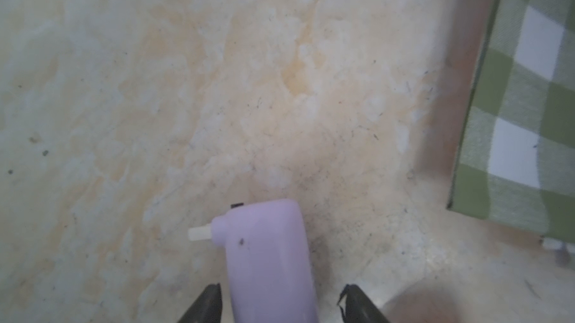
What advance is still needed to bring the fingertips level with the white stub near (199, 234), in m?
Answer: 0.023 m forward.
